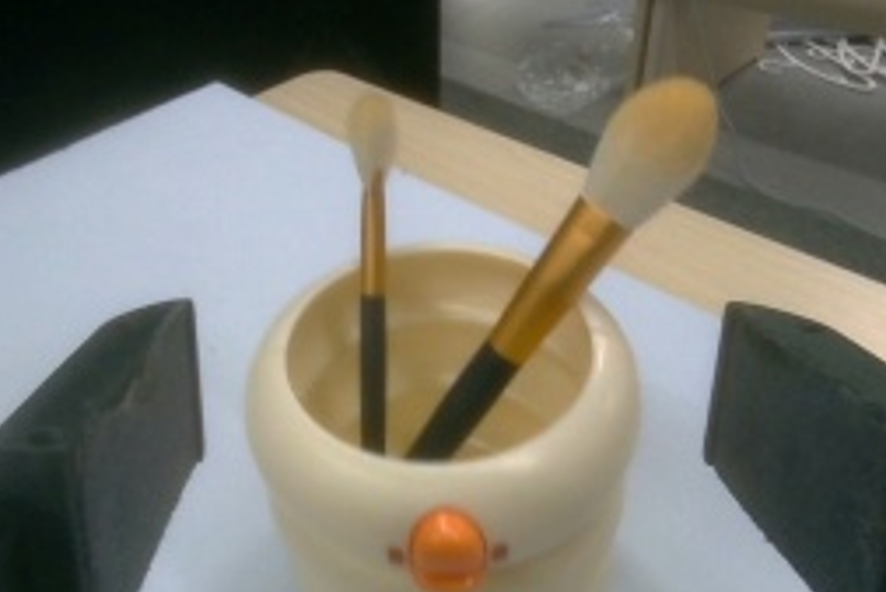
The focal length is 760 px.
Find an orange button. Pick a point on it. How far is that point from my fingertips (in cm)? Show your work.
Where the fingertips would meet: pixel (444, 338), depth ≈ 11.2 cm
Orange button: pixel (450, 551), depth ≈ 16.0 cm
Forward = object depth - fingertip depth = 16.0 - 11.2 = 4.8 cm
Right of the fingertips ≈ 0.5 cm
Down from the fingertips ≈ 4.8 cm
Straight-line distance = √(forward² + right² + down²) = √(4.8² + 0.5² + 4.8²) = 6.8 cm
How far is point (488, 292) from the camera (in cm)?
22.6
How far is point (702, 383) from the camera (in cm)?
30.7
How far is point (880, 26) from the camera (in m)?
1.321
